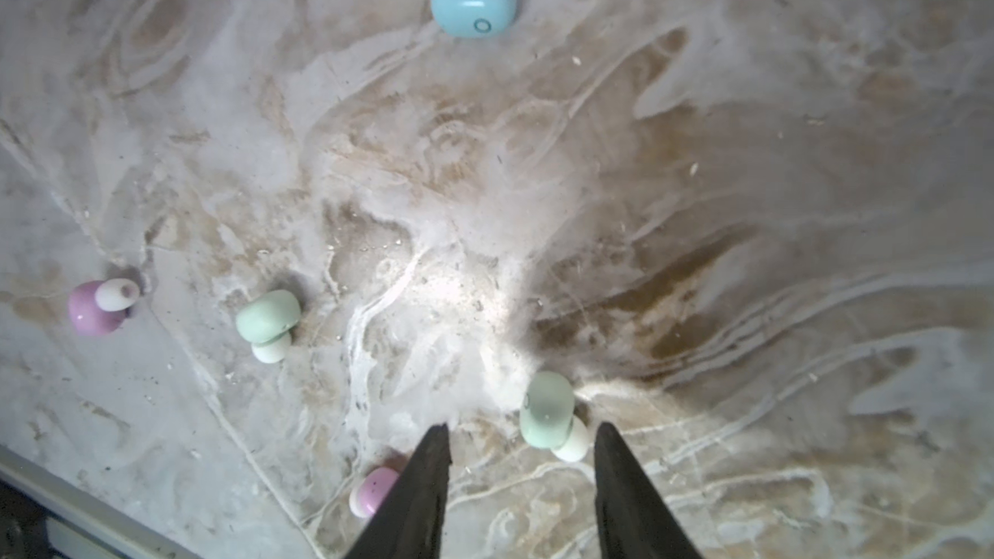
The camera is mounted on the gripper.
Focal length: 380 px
Q: Compute the distance along the gripper's forward axis from the finger tips to the mint earbud seen at (548, 410). Use cm. Tell me briefly.
A: Around 1.9 cm forward.
Q: Tell me if the tool tip is pointed at the mint earbud seen at (548, 410) with no more than 3 cm of miss. True or false?
A: True
